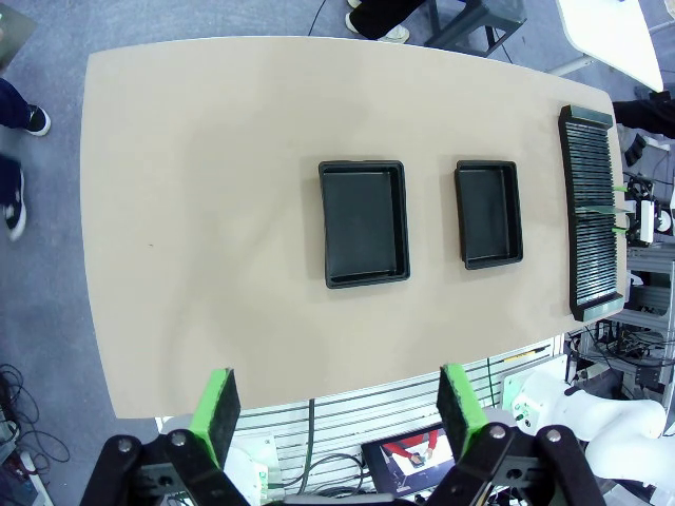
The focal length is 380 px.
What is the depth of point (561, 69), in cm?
105.1
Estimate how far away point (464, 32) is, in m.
1.357
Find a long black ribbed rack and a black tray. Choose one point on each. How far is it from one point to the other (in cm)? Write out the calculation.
Long black ribbed rack: at (594, 295), depth ~ 75.1 cm
Black tray: at (362, 192), depth ~ 59.9 cm
Gap in the image plane ~ 59.8 cm
Depth gap = 75.1 - 59.9 = 15.2 cm
Total distance = sqrt(gap in the image plane**2 + depth gap**2) = sqrt(59.8**2 + 15.2**2) = 61.7 cm
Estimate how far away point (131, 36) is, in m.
1.184
